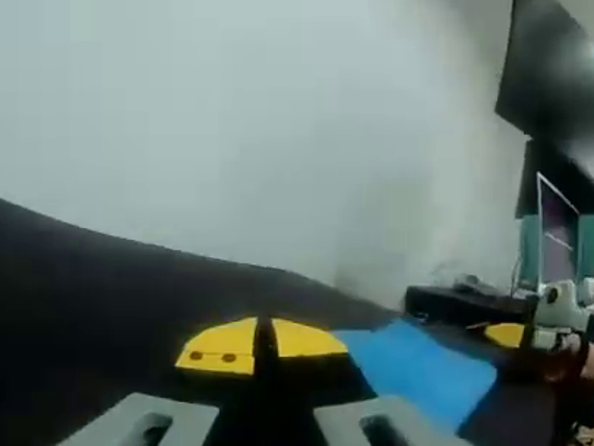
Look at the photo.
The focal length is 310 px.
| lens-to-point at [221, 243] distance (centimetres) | 72.0 |
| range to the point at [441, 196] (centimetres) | 137.9 |
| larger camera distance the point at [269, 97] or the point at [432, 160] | point at [432, 160] |
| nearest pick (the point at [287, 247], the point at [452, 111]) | point at [287, 247] |
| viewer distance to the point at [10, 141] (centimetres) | 37.7 |
